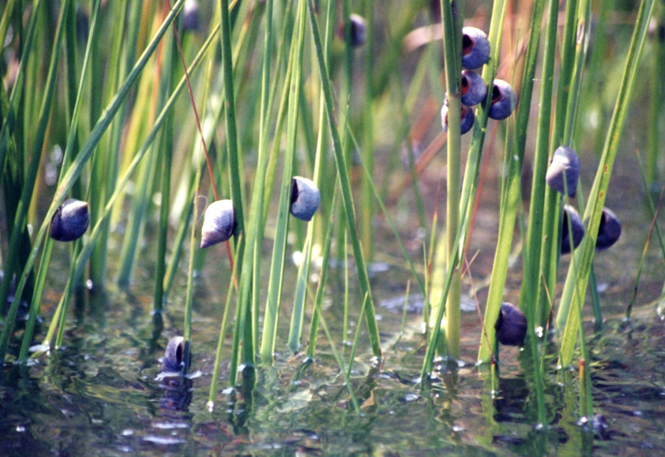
<question>Which sits further from the lens, the spot at pixel (x=372, y=380) or the spot at pixel (x=615, y=259)?
A: the spot at pixel (x=615, y=259)
B: the spot at pixel (x=372, y=380)</question>
<answer>A</answer>
<question>What distance separates the snail shell seen at (x=561, y=167) from the camera?
A: 2444 mm
B: 737 mm
C: 404 mm
D: 1342 mm</question>
<answer>C</answer>
<question>The wet grass blade seen at (x=321, y=282) and the snail shell seen at (x=561, y=167): distance?
A: 120 mm
B: 229 mm</question>
<answer>A</answer>
<question>Checking: how far is the wet grass blade seen at (x=321, y=282) from my camera right now?
A: 614 mm
B: 437 mm</question>
<answer>B</answer>
<question>From this vantage point, how far off is the green reed stem seen at (x=165, y=179)?
A: 233 mm
B: 489 mm</question>
<answer>B</answer>
